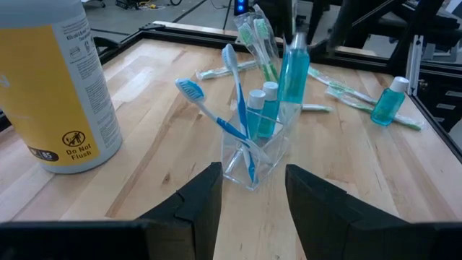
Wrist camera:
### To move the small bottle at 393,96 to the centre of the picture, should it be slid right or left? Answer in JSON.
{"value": "left"}

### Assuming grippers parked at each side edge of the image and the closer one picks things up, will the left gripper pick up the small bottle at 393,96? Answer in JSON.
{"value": "no"}

